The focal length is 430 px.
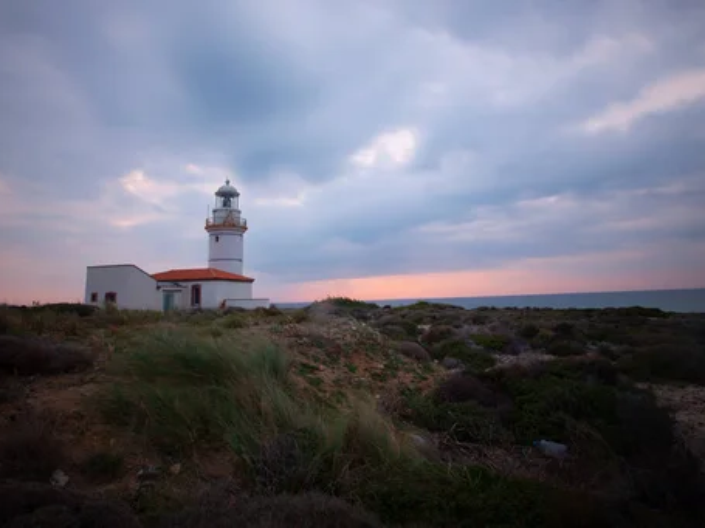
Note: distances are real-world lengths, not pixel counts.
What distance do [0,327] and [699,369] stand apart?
1616 centimetres

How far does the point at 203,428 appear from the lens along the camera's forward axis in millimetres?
5251

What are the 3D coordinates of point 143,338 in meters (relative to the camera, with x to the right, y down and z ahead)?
(-3.84, 1.37, 8.00)

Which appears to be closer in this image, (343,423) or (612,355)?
(343,423)

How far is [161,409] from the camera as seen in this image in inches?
214

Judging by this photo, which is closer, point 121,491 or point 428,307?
point 121,491

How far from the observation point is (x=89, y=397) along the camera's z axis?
5.69 m

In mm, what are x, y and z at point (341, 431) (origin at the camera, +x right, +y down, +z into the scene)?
(-116, 1805, 4653)

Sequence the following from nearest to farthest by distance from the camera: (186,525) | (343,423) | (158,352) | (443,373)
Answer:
(186,525) < (343,423) < (158,352) < (443,373)

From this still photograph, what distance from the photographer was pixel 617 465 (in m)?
4.97

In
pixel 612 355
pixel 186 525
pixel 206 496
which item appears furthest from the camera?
pixel 612 355

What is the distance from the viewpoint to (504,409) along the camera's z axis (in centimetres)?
788

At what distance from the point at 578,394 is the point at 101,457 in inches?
305

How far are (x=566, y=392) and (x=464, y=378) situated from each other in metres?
1.93

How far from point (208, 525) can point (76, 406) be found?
3.63 metres

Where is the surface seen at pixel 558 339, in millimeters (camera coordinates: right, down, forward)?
(7842, 2901, 16309)

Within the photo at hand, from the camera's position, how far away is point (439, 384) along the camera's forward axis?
898cm

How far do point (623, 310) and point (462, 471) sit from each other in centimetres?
3097

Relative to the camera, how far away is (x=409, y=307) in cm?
3680

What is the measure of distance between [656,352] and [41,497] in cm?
1416

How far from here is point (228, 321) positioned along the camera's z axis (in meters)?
12.6

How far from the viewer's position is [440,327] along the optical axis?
18.6m

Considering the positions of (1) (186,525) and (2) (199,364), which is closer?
(1) (186,525)
